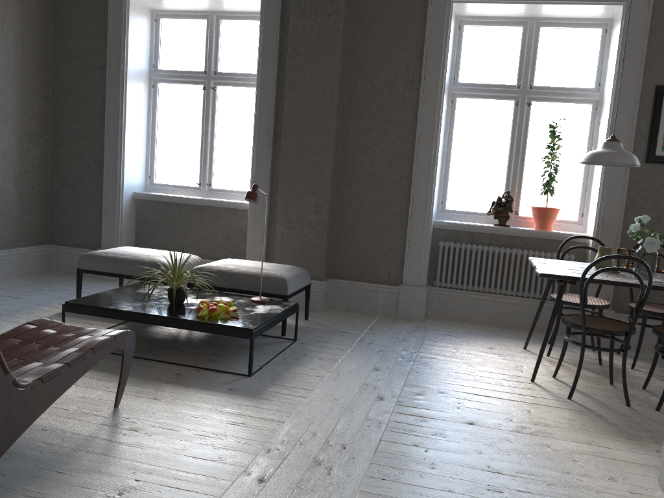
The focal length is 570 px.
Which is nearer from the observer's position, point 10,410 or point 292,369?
point 10,410

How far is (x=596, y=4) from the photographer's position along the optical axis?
4622 mm

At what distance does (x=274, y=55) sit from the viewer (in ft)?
17.1

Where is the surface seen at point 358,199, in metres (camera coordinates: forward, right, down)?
(5.22, 0.01, -0.45)

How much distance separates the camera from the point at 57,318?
14.2ft

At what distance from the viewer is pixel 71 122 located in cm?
580

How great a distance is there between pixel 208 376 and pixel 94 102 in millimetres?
3651

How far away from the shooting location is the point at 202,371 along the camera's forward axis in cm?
345

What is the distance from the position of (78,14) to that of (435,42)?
3543mm

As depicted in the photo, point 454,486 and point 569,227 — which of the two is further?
point 569,227

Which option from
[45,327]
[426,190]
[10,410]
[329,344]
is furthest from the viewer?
[426,190]

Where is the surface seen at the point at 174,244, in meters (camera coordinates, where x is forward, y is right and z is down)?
(5.92, -1.88, -0.04)

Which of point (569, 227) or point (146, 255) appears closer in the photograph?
point (146, 255)

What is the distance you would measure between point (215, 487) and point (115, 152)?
4.36 metres

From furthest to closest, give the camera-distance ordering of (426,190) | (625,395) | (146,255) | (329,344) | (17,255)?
1. (17,255)
2. (426,190)
3. (146,255)
4. (329,344)
5. (625,395)

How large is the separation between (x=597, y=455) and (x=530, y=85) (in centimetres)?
344

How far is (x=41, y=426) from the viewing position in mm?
2591

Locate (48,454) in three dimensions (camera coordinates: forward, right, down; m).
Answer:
(2.35, -1.26, 0.84)

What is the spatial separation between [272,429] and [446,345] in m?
2.02

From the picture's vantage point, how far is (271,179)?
17.7 feet

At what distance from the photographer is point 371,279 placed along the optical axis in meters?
5.26

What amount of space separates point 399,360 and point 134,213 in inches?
137

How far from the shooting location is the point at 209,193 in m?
5.94
